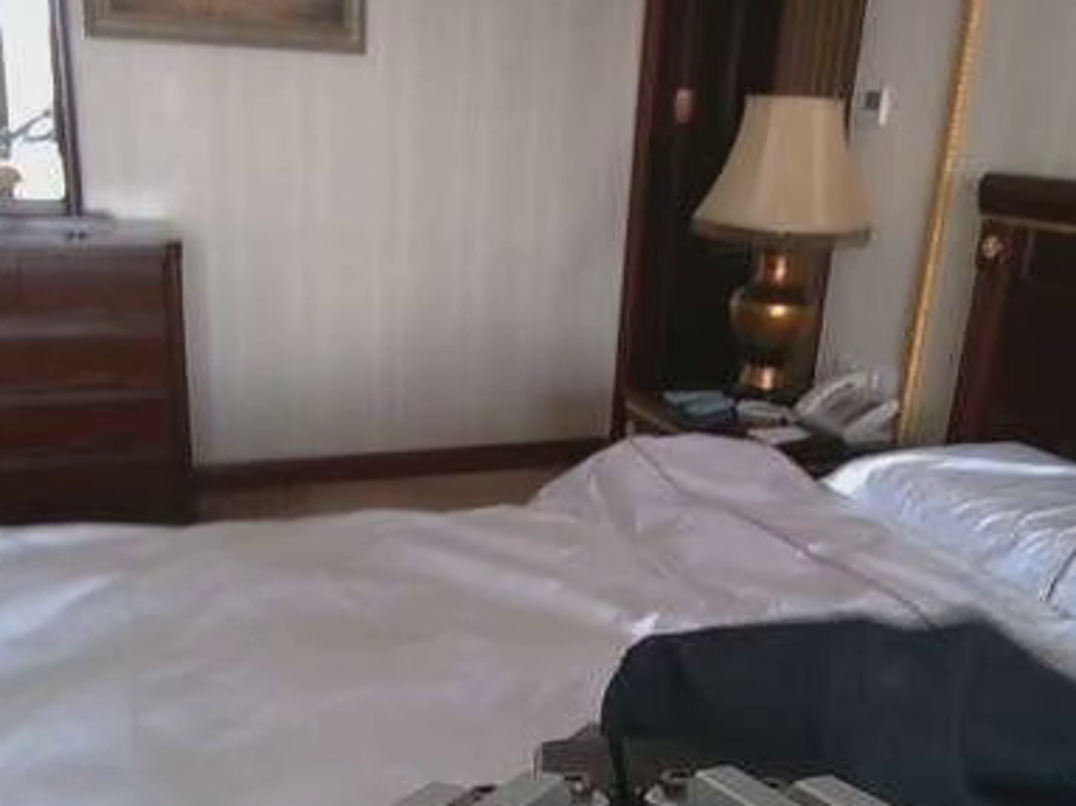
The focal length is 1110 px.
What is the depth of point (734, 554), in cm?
154.2
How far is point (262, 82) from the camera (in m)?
3.246
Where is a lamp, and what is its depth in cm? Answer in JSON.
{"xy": [788, 195], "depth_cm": 250.3}
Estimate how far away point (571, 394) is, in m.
3.988
